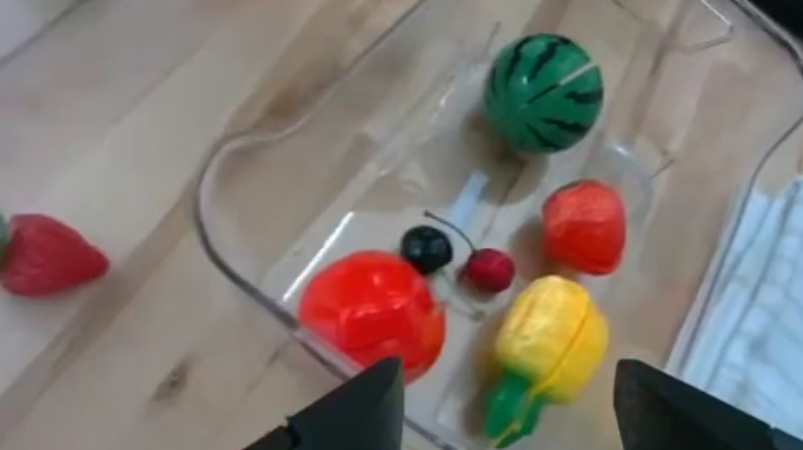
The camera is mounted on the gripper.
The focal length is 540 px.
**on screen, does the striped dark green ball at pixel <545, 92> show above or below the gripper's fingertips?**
above

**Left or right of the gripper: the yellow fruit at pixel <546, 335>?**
right

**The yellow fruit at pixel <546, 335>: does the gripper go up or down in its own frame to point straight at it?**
down

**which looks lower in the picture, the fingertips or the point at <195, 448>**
the point at <195, 448>

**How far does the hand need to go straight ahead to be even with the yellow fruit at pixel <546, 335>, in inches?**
4.6 in

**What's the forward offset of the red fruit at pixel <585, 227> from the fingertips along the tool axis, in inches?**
6.4 in

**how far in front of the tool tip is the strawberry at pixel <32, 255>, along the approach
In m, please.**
0.092 m

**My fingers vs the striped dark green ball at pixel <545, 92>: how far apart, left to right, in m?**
right 0.031 m

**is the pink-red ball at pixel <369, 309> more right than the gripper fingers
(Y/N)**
N

